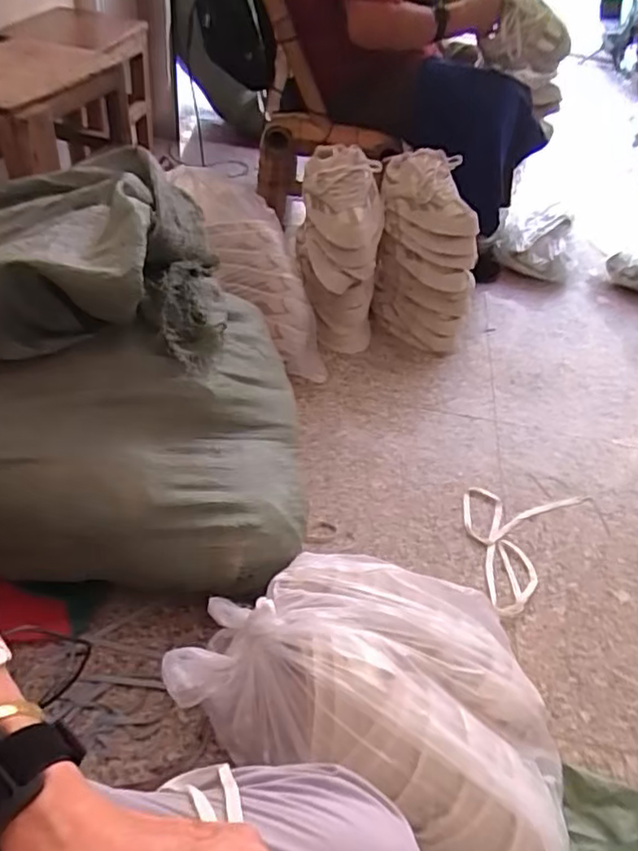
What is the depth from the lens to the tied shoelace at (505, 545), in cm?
103.9
